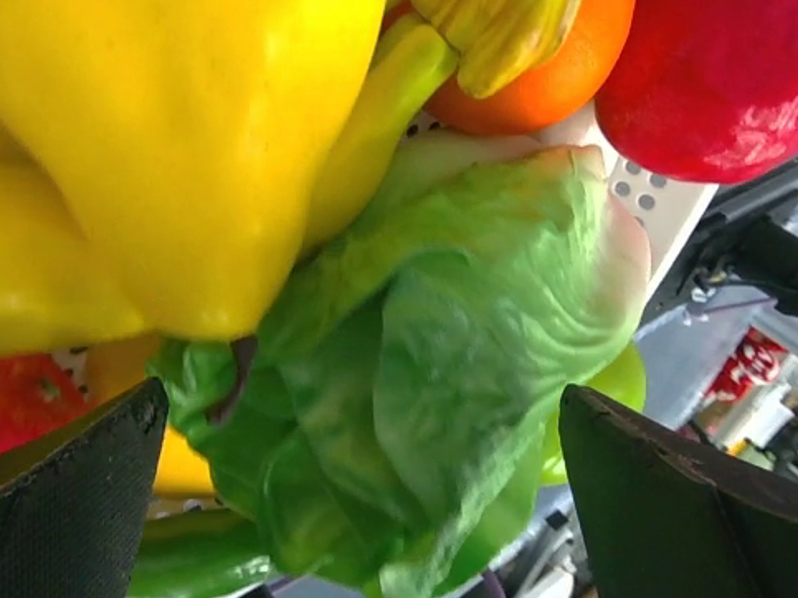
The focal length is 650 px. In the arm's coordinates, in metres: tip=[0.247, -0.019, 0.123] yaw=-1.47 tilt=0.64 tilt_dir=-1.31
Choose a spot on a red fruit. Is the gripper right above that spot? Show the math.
Red fruit: pixel (732, 75)
Going straight down, the gripper lands at: (368, 390)
Offset right in the image ≈ 0.132 m
Offset up in the image ≈ 0.038 m
Image right, in the arm's axes = (cos(yaw), sin(yaw)) = (cos(-1.47), sin(-1.47)) = (0.101, -0.995)
Image up, in the arm's axes = (-sin(yaw), cos(yaw)) = (0.995, 0.101)
Move = offset right · image right + offset up · image up = 0.132 · (0.101, -0.995) + 0.038 · (0.995, 0.101) = (0.051, -0.128) m
New position = tip + move = (0.247, -0.019) + (0.051, -0.128) = (0.298, -0.147) m
Length of the move = √(0.051² + (-0.128)²) = 0.138 m
Lined up (within 0.02 m)? 0.138 ≥ 0.02, so no
